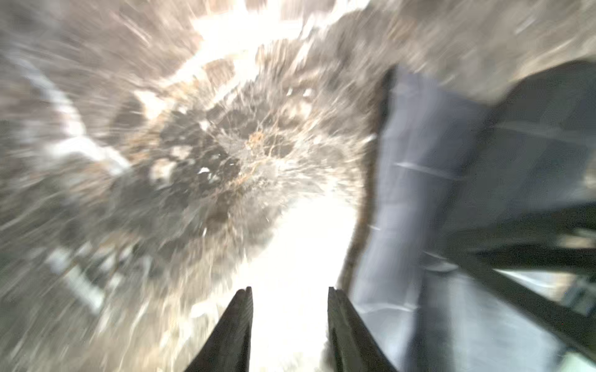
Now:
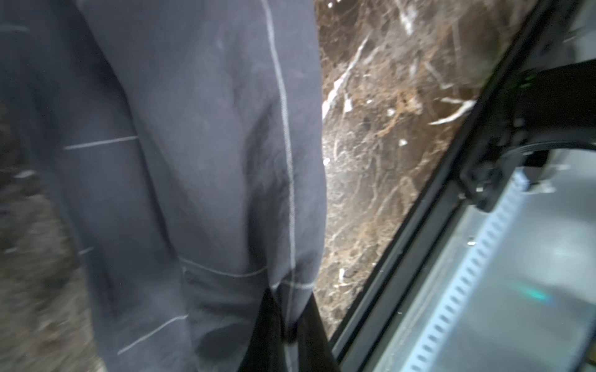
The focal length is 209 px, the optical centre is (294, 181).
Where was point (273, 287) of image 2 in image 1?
moved
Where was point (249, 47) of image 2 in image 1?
out of view
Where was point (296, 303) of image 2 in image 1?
moved
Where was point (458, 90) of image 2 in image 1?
out of view
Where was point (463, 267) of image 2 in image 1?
out of view
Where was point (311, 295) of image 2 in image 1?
moved
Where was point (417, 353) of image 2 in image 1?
out of view
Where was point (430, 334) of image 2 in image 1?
out of view
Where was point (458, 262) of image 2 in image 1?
out of view
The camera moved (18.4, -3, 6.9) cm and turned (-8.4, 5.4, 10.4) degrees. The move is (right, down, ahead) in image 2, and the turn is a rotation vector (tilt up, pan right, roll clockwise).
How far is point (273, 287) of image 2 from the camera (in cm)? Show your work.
Same point in image 1: it moved, so can't triangulate
Depth ≈ 7.8 cm
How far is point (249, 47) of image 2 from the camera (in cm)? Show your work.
Same point in image 1: out of view, so can't triangulate
Depth ≈ 6.4 cm
